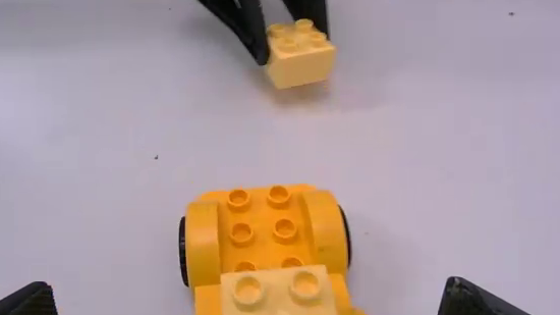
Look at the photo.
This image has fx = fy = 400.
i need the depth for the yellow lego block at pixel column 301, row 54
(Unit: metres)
Its depth is about 0.204 m.
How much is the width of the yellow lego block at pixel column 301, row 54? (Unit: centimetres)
Approximately 3.4 cm.
